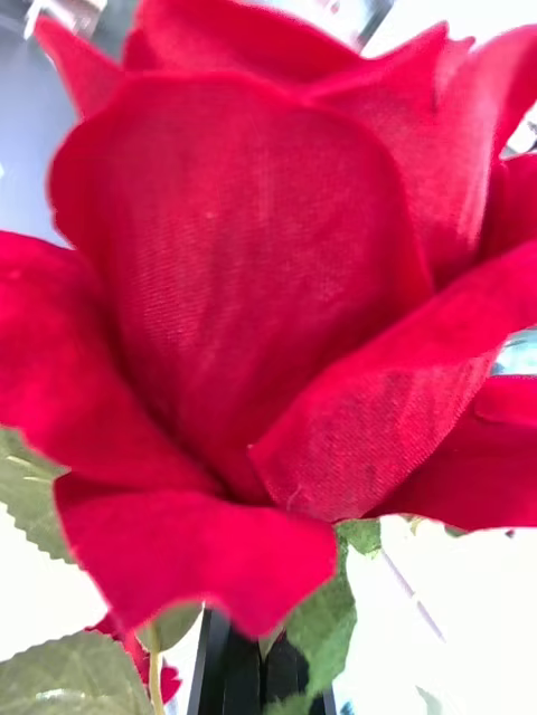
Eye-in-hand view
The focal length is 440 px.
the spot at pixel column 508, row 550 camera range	74.4 centimeters.
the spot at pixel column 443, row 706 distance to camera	50.0 centimeters.
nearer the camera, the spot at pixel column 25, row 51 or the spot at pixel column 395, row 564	The spot at pixel column 395, row 564.
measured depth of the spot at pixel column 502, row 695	57.0 centimeters.
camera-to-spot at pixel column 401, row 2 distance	448.5 centimeters.
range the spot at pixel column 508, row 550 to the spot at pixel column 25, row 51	431.7 centimeters.
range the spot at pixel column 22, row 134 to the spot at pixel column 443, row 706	320.0 centimeters.
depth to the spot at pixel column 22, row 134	260.4 centimeters.
